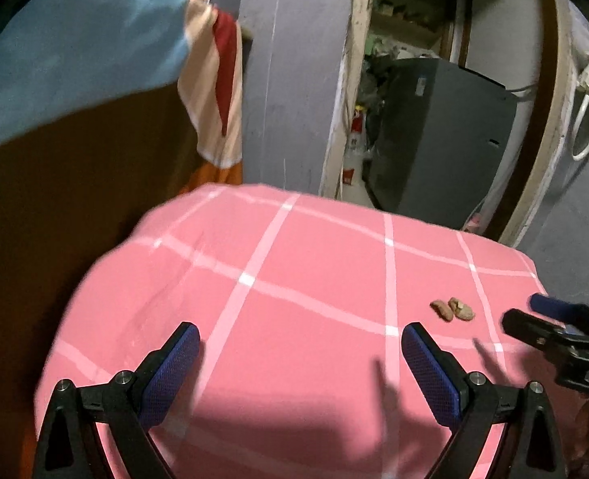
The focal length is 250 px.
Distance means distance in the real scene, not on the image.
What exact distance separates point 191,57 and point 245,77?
11.70 inches

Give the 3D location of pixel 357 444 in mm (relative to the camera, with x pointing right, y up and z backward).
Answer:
(31, -99, -87)

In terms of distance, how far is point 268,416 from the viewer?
0.096 m

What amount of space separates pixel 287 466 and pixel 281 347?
6.6cm

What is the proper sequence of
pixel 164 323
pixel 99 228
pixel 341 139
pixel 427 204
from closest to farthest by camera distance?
pixel 164 323 → pixel 99 228 → pixel 341 139 → pixel 427 204

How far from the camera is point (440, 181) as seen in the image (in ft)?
3.038

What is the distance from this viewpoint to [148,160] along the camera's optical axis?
8.60 inches

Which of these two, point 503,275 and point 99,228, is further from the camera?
point 503,275

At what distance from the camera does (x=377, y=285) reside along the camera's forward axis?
0.605 feet

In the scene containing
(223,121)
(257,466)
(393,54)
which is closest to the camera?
(257,466)

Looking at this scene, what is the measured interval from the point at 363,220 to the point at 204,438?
231mm

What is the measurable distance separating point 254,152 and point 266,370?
55.2 cm

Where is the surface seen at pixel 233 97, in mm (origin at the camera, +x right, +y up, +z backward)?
(-104, 244, -367)

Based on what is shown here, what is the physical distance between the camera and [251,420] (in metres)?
0.093

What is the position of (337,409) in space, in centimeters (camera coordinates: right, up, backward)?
(2.2, -8.6, -10.3)

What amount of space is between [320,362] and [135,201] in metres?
0.227

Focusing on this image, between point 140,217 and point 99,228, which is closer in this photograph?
point 99,228

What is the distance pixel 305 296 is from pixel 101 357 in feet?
0.429

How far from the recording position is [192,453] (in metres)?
0.072

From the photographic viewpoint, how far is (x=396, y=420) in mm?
99

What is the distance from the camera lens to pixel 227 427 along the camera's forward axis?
8.7 cm

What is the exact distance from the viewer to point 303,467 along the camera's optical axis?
0.251 ft

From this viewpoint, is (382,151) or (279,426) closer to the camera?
(279,426)
